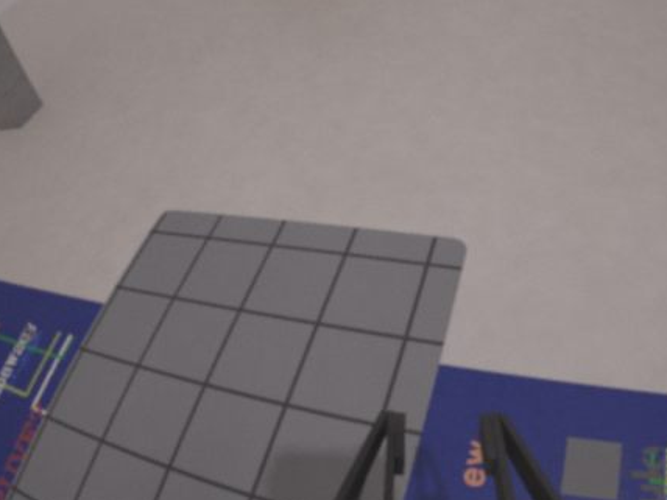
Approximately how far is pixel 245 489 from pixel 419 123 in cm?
130.5

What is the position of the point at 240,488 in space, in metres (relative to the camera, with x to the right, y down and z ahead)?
(-0.045, 0.108, 0.230)

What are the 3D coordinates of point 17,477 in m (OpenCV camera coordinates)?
(-0.186, 0.125, 0.258)

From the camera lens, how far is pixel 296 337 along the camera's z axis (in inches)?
10.98

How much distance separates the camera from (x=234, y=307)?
30.2 cm

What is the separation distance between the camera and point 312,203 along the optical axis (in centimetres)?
130.2

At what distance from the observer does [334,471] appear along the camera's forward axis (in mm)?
227

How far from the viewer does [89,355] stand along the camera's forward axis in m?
0.303

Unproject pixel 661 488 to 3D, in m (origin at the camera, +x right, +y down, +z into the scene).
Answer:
(0.137, 0.101, 0.184)

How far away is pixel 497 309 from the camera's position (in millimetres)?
994

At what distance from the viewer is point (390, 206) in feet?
4.060

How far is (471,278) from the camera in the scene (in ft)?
3.463

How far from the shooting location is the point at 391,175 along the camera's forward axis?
130.8 centimetres

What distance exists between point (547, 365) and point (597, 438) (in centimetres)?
74.5
